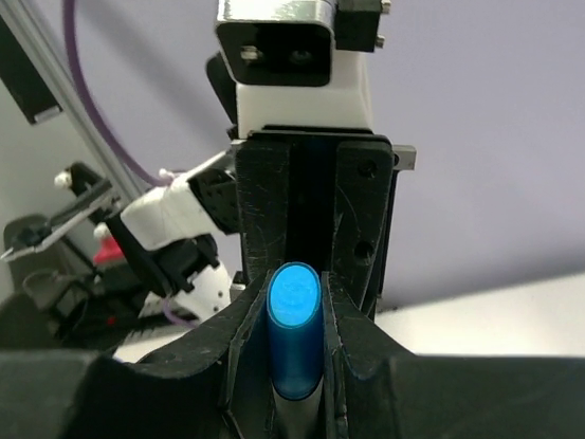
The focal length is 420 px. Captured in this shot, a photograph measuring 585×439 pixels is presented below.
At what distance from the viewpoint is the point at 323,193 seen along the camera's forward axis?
0.178 meters

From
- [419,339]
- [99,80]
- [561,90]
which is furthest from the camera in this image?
[419,339]

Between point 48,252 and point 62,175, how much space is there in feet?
4.744

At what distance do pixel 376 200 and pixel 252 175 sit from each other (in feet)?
0.166

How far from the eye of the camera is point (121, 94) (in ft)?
2.200

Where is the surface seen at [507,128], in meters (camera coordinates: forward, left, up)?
(0.644, -0.342, 0.145)

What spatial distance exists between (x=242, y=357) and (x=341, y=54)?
136 millimetres

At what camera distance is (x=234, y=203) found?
32.1cm

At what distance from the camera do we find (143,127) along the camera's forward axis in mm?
695

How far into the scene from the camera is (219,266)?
1.765ft

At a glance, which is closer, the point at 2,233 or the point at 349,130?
the point at 349,130

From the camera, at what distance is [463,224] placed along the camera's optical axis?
74.1 centimetres

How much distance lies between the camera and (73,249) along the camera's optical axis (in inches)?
76.33

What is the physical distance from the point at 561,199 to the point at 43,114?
0.961 meters

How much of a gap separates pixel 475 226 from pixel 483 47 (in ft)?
1.015

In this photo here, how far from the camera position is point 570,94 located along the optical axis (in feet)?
1.987

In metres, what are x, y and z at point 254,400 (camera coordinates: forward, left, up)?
(0.087, 0.008, -0.038)

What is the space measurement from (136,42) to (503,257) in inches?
28.47

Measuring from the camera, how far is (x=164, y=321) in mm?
1059

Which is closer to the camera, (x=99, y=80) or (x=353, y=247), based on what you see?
(x=353, y=247)

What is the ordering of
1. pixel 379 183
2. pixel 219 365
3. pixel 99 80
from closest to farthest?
1. pixel 219 365
2. pixel 379 183
3. pixel 99 80

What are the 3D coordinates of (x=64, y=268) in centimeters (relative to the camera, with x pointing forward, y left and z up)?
(260.3, 140.2, -30.0)

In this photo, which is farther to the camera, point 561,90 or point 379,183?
point 561,90
